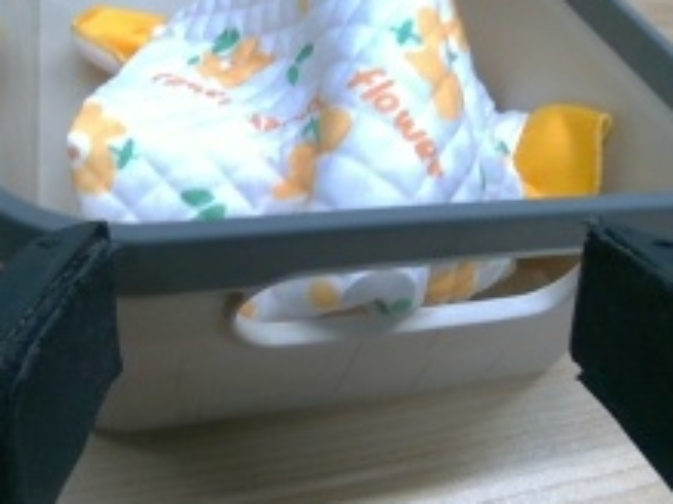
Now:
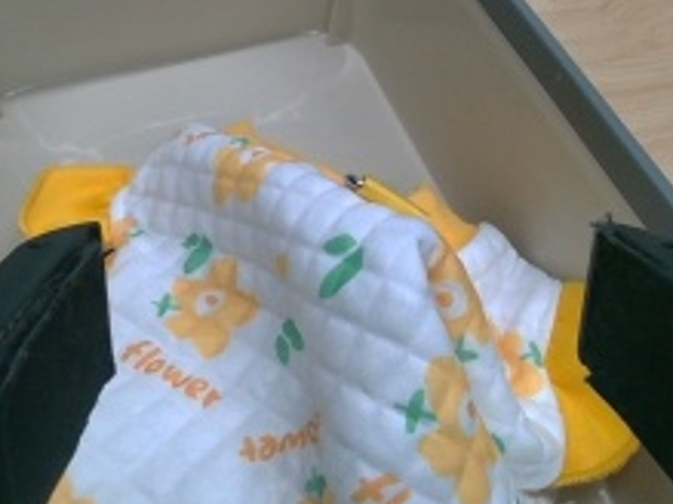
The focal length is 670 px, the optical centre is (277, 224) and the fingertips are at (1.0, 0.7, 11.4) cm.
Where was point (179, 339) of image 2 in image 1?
[204, 76]
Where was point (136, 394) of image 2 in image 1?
[163, 91]
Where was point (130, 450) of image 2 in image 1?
[154, 109]
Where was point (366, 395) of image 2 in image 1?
[366, 26]
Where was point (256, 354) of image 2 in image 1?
[269, 85]
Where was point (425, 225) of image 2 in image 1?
out of view
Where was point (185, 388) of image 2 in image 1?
[206, 93]
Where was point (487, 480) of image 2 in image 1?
[458, 104]
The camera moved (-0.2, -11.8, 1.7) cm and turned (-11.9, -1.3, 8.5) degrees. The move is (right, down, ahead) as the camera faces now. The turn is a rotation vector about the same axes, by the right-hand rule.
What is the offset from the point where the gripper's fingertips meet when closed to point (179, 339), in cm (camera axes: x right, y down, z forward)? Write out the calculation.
In image 1: (204, 76)
Lens distortion: small
With the camera's turn undone = (204, 76) rotated by (11.9, 1.3, -8.5) degrees = (182, -66)
Shift in y = -66 - 339 = -405 px
Pixels from centre = -66 - 224 = -290 px
Depth = (focal length × move down - pixels from centre × move ahead) / shift = (670 × (-11.8) - (-290) × 1.7) / (-405) = (-7906 - (-493)) / (-405) = -7413 / (-405) = 18.3 cm
Right of the camera = (x - centre x) × depth / focal length = (179 - 277) × 18.3 / 670 = -2.7 cm
Down from the camera = (y - centre y) × depth / focal length = (339 - 224) × 18.3 / 670 = 3.1 cm
From the fingertips = (right, down, depth) - fingertips = (-2.7, 3.1, 18.3) - (1.0, 0.7, 11.4) = (-3.7, 2.4, 6.9) cm
Between the fingers? no
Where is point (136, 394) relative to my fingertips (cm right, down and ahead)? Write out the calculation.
In image 1: (163, 91)
Lens distortion: small
With the camera's turn undone = (163, 91) rotated by (11.9, 1.3, -8.5) degrees = (142, -42)
Shift in y = -42 - 394 = -436 px
Pixels from centre = -42 - 224 = -266 px
Depth = (focal length × move down - pixels from centre × move ahead) / shift = (670 × (-11.8) - (-266) × 1.7) / (-436) = (-7906 - (-452.2)) / (-436) = -7453.8 / (-436) = 17.1 cm
Right of the camera = (x - centre x) × depth / focal length = (136 - 277) × 17.1 / 670 = -3.6 cm
Down from the camera = (y - centre y) × depth / focal length = (394 - 224) × 17.1 / 670 = 4.3 cm
From the fingertips = (right, down, depth) - fingertips = (-3.6, 4.3, 17.1) - (1.0, 0.7, 11.4) = (-4.6, 3.6, 5.7) cm
Between the fingers? no
